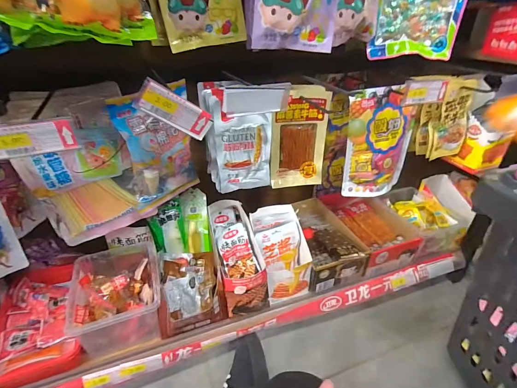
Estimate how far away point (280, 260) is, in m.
0.637
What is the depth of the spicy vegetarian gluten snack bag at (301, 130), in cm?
62.9
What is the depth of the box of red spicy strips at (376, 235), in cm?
83.5
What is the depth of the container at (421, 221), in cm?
85.7
